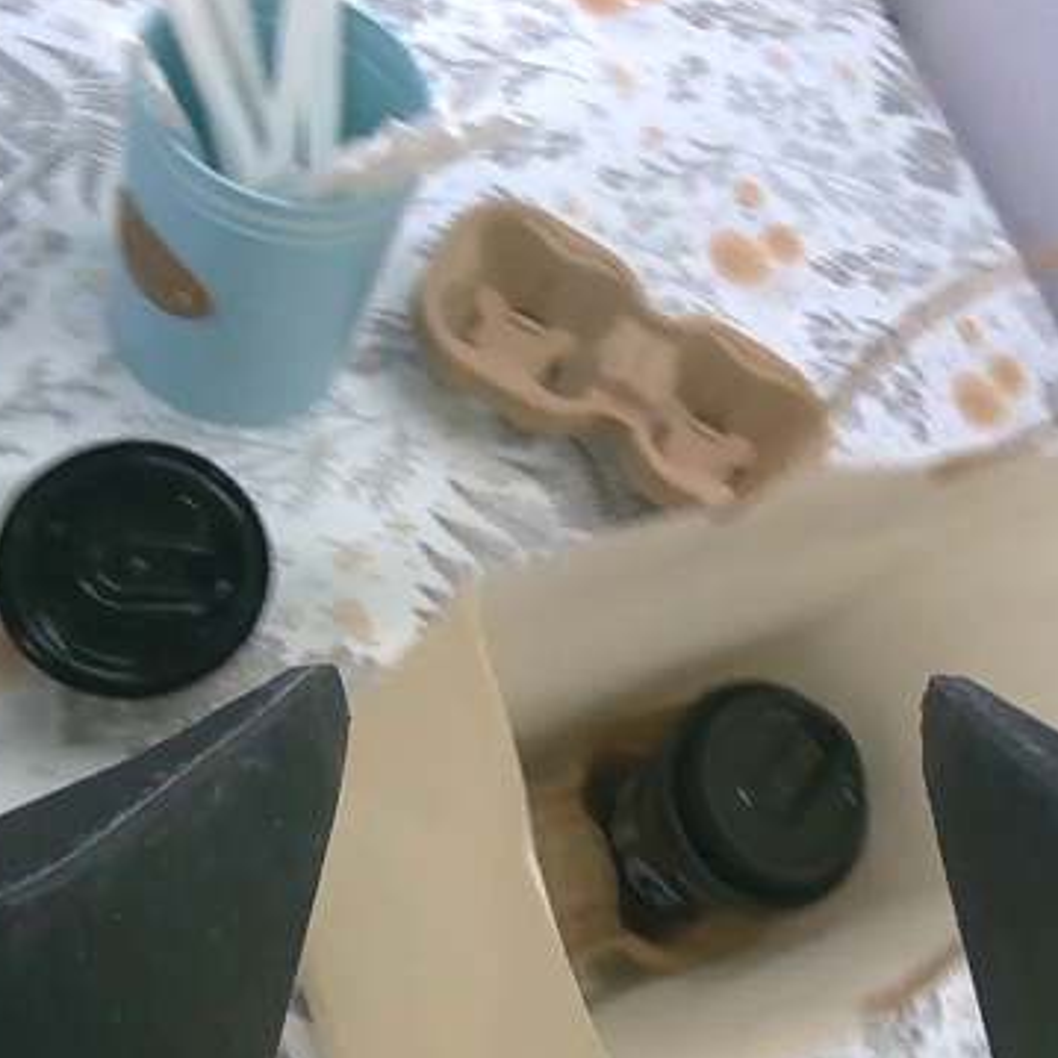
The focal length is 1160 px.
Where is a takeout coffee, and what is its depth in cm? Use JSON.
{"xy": [738, 817], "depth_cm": 40.8}
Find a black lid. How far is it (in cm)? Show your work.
Location: (128, 549)
Endpoints: (132, 443), (132, 696)
Size in pixels = 696 − 443 = 253 px
Real size ≈ 8.7 cm
Depth = focal length × real size ÷ size in pixels = 1160 × 8.7 ÷ 253 = 39.9 cm
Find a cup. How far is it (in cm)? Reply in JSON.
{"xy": [240, 293], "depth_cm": 42.9}
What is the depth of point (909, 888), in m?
0.42
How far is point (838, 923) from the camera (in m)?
0.43
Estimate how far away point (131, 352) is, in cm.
49.0
